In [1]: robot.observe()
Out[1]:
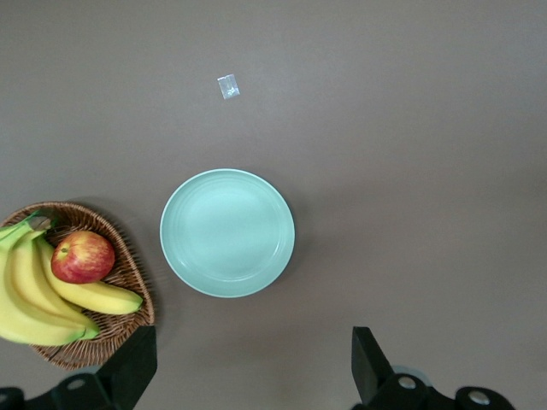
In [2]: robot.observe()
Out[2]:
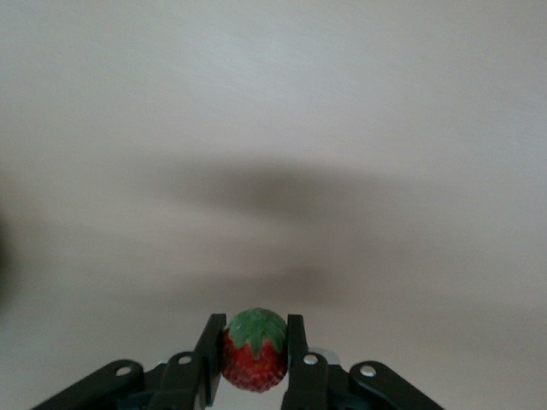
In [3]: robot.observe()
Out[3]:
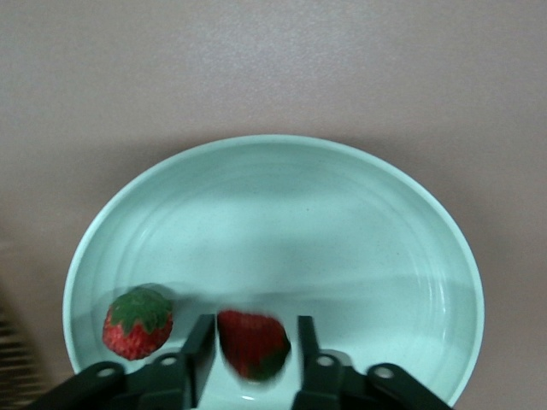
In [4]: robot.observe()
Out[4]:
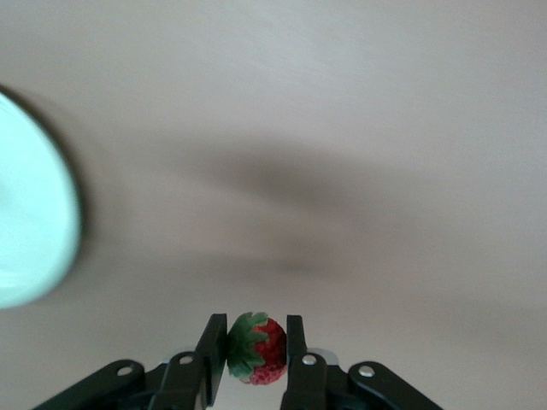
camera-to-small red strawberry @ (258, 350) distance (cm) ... 14
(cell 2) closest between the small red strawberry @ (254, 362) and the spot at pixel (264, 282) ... small red strawberry @ (254, 362)
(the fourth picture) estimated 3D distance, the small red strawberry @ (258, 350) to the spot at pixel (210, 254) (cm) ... 16
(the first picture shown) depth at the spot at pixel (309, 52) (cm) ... 47
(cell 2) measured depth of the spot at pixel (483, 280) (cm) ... 25
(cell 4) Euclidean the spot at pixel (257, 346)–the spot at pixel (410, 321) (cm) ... 21
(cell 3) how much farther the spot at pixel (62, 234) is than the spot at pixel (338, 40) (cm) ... 3
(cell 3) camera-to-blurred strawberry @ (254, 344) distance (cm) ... 14
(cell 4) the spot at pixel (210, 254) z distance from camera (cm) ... 29
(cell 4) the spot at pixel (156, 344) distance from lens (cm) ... 32
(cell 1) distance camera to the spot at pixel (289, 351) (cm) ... 56
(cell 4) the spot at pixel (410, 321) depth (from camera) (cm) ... 30
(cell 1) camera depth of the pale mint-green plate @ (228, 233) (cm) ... 51
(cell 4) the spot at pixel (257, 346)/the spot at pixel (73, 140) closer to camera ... spot at pixel (257, 346)
